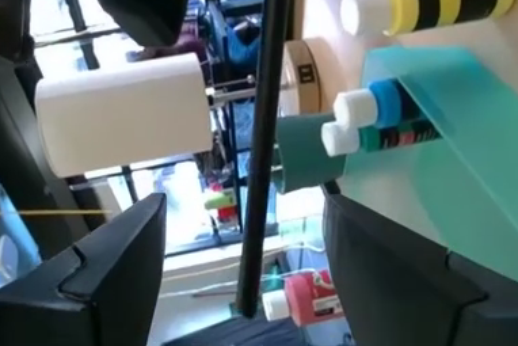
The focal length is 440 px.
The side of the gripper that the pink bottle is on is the right.
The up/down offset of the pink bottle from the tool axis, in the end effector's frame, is 0.25 m down.
